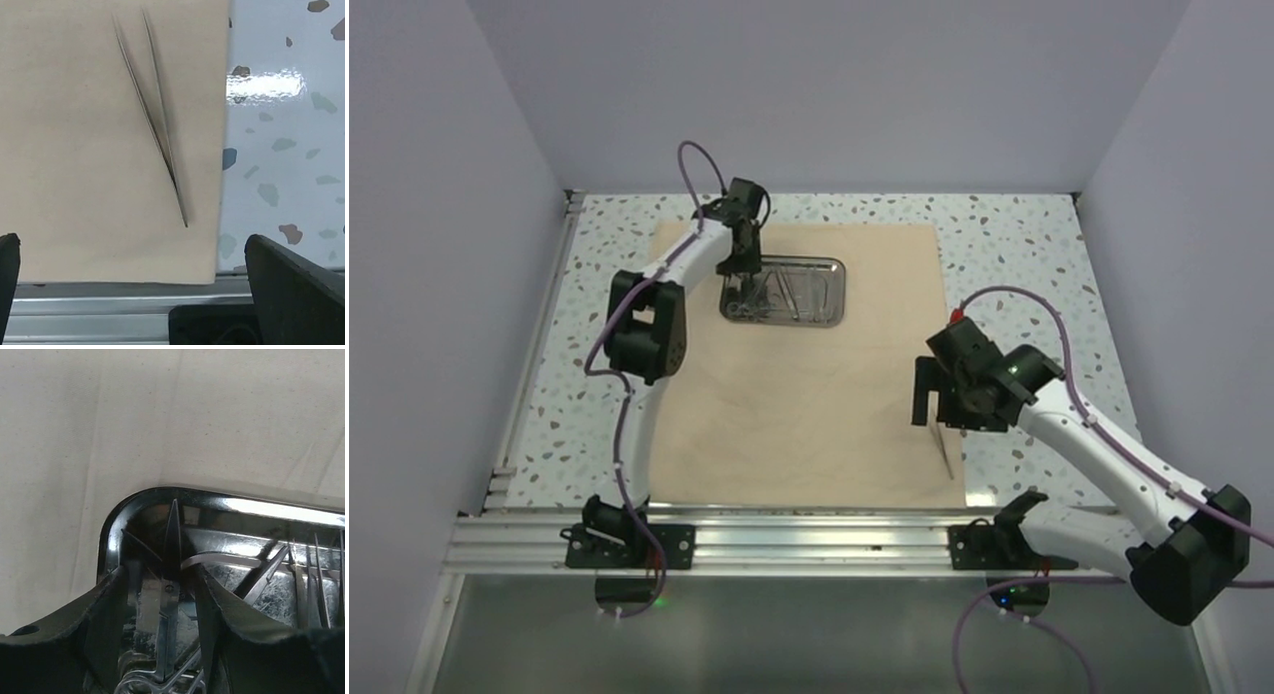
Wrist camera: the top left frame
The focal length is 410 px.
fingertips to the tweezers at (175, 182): 11 centimetres
